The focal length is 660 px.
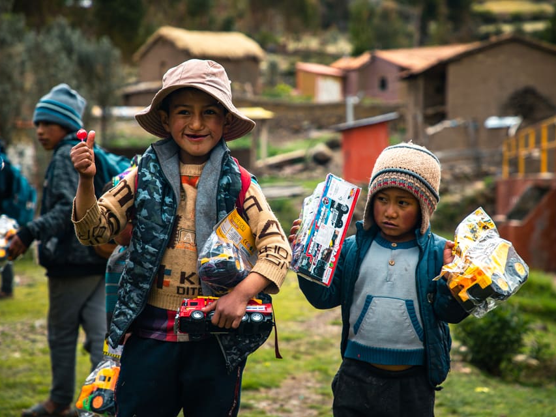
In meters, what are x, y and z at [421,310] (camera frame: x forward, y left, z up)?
(2.72, -0.60, -0.42)

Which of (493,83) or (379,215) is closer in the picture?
(379,215)

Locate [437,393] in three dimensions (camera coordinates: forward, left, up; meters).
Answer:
(5.02, -1.22, -1.41)

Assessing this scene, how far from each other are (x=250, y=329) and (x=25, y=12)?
116 ft

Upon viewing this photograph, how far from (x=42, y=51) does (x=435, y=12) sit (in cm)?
4241

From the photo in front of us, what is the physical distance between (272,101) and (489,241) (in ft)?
103

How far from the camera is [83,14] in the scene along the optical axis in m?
38.8

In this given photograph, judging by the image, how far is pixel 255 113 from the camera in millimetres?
22131

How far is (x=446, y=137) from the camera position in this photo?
79.0ft

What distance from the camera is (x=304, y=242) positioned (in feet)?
8.44

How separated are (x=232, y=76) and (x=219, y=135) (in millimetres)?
33439

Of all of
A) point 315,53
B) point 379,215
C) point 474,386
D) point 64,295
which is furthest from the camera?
point 315,53

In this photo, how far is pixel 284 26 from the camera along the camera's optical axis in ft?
206

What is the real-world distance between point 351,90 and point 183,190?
40163mm

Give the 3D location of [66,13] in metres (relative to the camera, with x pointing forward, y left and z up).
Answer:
(38.15, 12.23, 11.31)

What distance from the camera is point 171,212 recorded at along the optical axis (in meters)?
2.48

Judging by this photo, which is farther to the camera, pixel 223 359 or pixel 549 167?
pixel 549 167

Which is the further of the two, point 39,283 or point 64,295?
point 39,283

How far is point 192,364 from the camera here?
8.14 ft

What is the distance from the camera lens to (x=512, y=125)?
23563mm

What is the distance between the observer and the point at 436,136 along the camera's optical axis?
23.8 metres

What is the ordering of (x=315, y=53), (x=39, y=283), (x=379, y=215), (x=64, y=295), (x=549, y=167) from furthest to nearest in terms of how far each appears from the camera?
(x=315, y=53), (x=549, y=167), (x=39, y=283), (x=64, y=295), (x=379, y=215)

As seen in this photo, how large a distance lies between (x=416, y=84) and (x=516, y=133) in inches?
224
